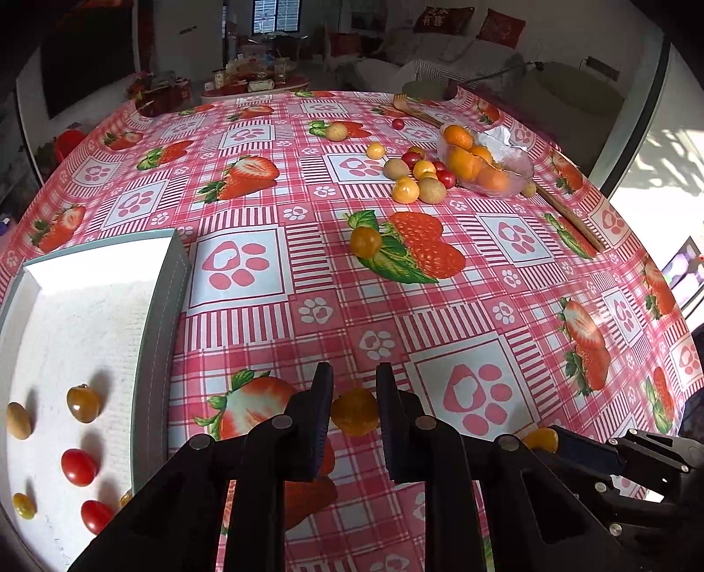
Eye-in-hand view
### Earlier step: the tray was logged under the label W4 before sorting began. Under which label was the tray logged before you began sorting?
W4

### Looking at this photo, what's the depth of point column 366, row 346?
0.150 m

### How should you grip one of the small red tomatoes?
Gently, so it isn't crushed.

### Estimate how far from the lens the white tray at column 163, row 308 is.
0.119 m

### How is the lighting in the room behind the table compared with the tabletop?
Much dimmer than the tabletop.

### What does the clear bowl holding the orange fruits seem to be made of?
It seems to be made of clear plastic or glass.

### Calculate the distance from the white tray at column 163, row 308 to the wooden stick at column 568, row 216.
0.446 m

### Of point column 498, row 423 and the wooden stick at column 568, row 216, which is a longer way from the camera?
the wooden stick at column 568, row 216

